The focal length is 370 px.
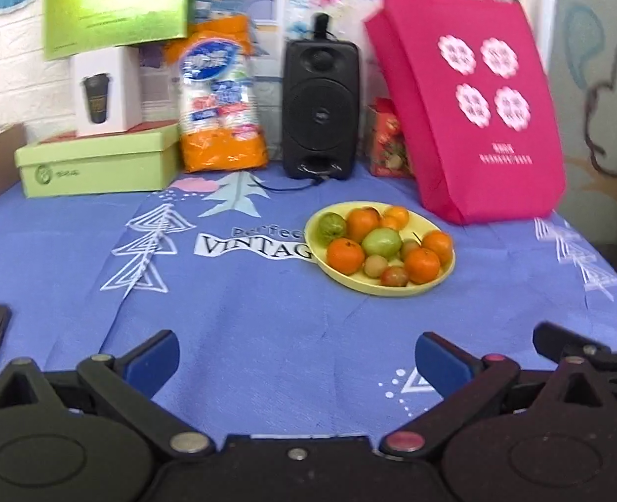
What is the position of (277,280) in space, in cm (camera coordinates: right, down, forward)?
(-3.2, 3.1, 38.4)

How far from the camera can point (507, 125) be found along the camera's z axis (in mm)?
535

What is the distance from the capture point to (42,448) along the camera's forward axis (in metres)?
0.046

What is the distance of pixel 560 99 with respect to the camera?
668 mm

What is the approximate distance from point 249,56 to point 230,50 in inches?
1.78

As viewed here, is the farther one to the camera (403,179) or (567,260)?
(403,179)

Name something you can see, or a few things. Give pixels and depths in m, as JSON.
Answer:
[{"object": "yellow plate", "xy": [374, 286], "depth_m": 0.368}, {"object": "fruits", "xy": [384, 243], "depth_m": 0.409}, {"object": "blue tablecloth", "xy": [263, 340], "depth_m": 0.313}]

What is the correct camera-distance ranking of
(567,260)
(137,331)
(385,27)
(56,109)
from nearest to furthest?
(137,331) < (567,260) < (385,27) < (56,109)

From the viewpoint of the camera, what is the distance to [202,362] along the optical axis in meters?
0.282

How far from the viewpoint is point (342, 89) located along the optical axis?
53.1 cm

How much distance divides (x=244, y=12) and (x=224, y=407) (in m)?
0.622

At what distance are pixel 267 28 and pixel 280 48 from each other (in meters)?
0.046

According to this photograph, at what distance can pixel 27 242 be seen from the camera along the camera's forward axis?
1.300 feet

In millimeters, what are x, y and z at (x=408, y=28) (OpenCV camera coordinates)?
(164, -355, 500)

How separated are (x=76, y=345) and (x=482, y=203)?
539 millimetres

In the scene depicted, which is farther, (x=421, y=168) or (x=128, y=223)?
(x=421, y=168)

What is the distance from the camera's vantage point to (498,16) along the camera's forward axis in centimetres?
51.4

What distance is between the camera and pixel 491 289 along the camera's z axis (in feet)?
1.279
